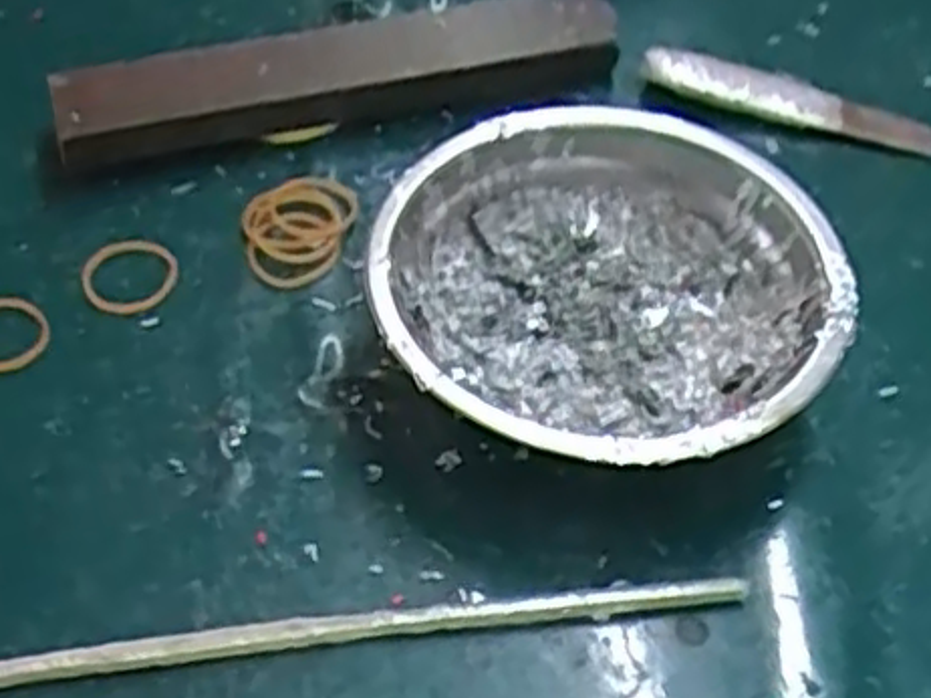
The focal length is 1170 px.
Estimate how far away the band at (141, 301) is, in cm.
37.2
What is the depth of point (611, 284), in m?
0.312
